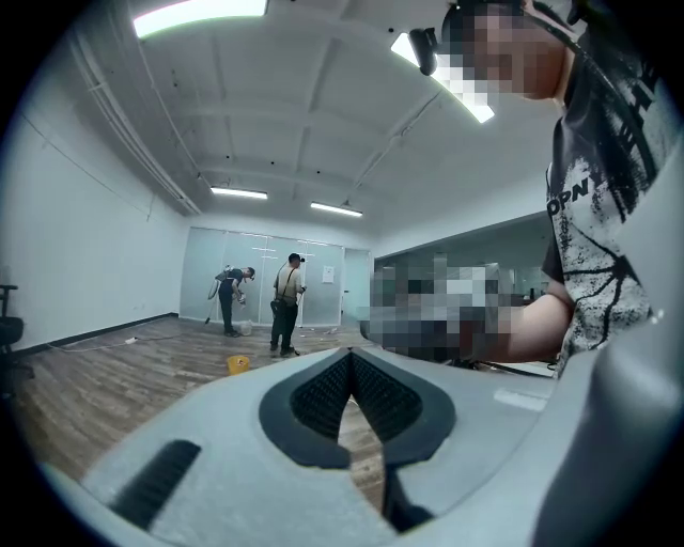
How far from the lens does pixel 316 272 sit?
4498 millimetres

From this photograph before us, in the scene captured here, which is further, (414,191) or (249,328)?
(414,191)

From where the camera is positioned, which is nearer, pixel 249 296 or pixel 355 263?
pixel 249 296

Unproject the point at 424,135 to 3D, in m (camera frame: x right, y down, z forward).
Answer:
(1.381, -2.405, 2.239)

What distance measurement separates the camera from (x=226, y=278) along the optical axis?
109.61 inches

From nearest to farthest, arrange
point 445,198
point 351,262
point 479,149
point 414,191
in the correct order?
point 479,149, point 445,198, point 414,191, point 351,262

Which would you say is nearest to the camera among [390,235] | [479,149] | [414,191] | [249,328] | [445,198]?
[479,149]

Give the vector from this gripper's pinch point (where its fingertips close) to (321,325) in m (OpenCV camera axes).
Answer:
(-0.752, 1.535, 4.282)

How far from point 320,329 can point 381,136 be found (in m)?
4.55

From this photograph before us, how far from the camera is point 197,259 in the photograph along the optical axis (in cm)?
322.1

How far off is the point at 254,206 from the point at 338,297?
3.50 meters

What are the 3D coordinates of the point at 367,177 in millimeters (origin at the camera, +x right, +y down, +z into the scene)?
(469, -2205, 3590)

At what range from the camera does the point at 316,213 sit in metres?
4.63

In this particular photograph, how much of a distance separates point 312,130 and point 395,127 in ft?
4.82

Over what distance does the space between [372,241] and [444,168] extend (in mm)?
3076

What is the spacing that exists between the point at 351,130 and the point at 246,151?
220.9 cm

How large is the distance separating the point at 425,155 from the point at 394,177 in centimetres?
92.6

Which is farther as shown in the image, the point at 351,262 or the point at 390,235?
the point at 351,262

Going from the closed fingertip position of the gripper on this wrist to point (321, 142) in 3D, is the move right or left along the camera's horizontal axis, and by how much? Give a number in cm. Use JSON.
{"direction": "left", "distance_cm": 52.0}

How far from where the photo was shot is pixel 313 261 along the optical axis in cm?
449.8

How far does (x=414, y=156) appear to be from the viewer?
2791 millimetres

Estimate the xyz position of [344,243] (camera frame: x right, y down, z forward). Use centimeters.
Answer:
(-8.9, -80.3, 491.2)

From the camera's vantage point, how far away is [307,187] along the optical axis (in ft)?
12.80

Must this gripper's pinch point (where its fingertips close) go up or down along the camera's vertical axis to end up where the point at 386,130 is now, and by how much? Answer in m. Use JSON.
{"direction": "up", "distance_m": 2.516}

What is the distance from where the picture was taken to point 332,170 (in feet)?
11.19

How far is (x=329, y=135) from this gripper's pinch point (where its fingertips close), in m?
3.47

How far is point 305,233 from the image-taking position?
445.1cm
